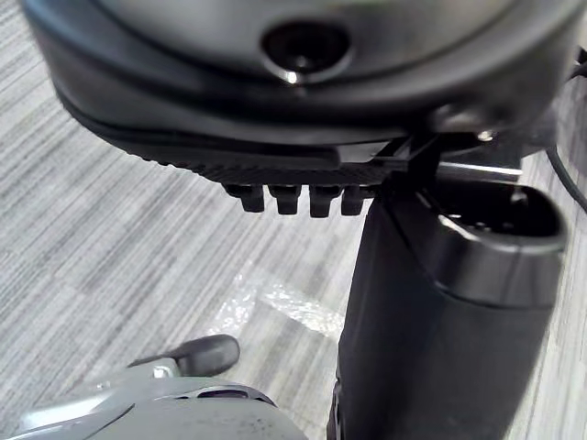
point x=177, y=173 distance to camera (inches) = 22.3
depth of point x=56, y=231 (inches) = 19.4
point x=390, y=209 z distance from camera (inches) = 2.3
point x=382, y=136-point x=74, y=224 closer to camera = point x=382, y=136
point x=175, y=336 z distance from camera (inches) = 20.1
